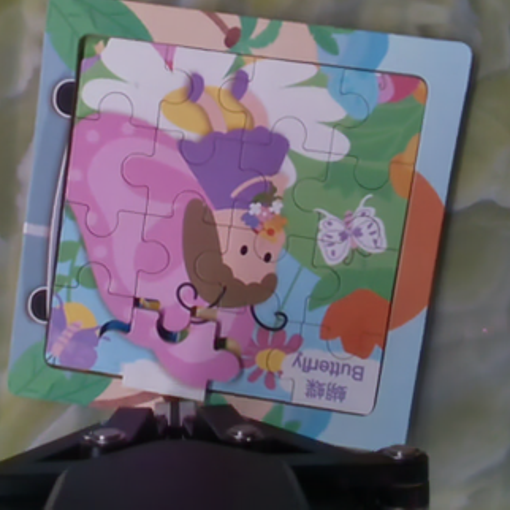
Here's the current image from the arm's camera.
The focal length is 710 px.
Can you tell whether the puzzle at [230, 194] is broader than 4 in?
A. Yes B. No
A.
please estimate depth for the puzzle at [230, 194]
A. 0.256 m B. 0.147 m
A.
